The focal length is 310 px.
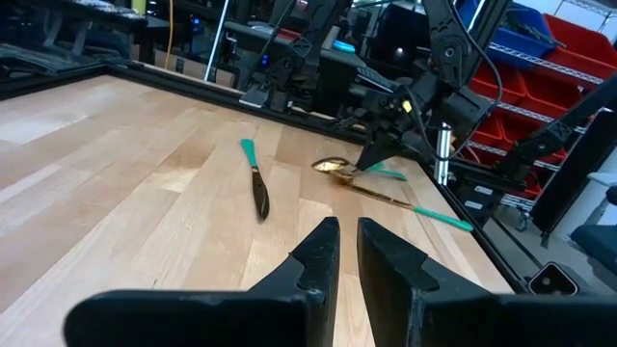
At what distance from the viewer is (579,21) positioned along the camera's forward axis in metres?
2.274

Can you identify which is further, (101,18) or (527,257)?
(527,257)

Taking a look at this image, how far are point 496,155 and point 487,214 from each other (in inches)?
71.63

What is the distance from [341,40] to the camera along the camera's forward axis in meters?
1.120

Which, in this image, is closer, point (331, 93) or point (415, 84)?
point (415, 84)

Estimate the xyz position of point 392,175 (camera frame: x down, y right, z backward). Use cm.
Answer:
(-0.2, 15.7, -60.3)

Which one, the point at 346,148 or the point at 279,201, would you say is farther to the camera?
the point at 346,148

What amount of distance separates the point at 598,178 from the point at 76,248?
2.113 m

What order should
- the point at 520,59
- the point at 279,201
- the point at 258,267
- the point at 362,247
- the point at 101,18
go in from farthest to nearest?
the point at 520,59, the point at 101,18, the point at 279,201, the point at 258,267, the point at 362,247

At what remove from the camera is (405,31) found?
3.223 metres

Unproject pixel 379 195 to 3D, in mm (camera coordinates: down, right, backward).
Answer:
(30, 111, -509)

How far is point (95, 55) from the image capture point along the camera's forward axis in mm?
2515

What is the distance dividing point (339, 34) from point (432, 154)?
2.377ft

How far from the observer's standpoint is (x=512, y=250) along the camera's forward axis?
7.561 feet

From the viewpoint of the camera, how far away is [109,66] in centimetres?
64.0

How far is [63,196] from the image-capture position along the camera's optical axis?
300 millimetres

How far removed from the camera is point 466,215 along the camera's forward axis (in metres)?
0.532

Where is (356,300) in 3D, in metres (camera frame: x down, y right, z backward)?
(0.116, 0.042, -0.293)

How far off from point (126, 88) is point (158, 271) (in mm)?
486

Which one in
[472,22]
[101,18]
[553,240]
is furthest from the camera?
[553,240]

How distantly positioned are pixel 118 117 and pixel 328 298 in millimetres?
530

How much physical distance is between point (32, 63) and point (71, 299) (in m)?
0.476

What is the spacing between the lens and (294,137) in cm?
63.5
